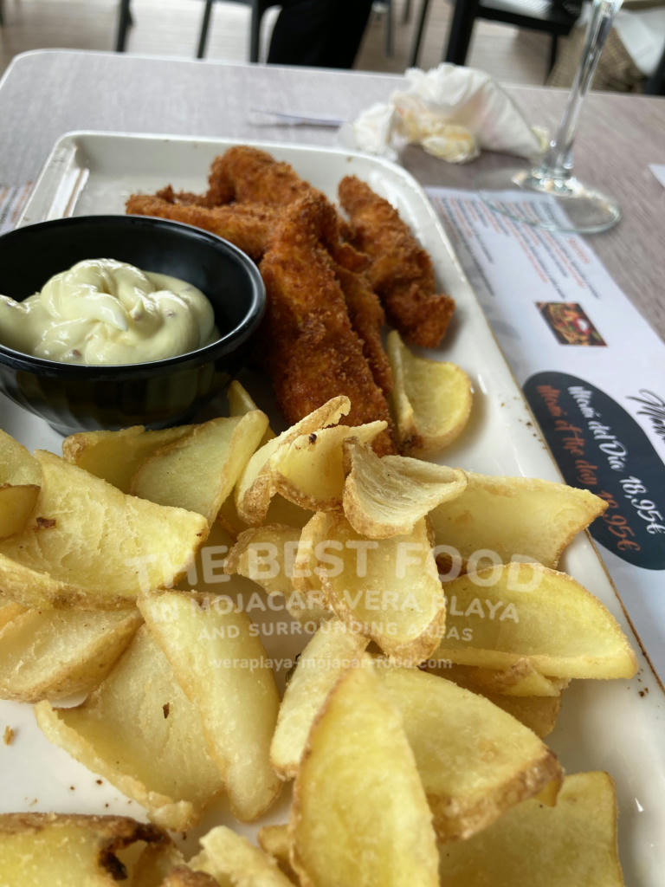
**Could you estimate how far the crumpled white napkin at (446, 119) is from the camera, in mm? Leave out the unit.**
575

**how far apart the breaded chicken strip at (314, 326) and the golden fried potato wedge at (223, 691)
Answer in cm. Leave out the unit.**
14.0

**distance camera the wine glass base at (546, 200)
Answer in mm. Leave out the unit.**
546

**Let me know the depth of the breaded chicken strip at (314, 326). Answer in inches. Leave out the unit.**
14.4

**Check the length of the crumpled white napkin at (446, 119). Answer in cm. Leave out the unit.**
11.1

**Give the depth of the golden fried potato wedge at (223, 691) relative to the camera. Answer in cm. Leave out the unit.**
28.0

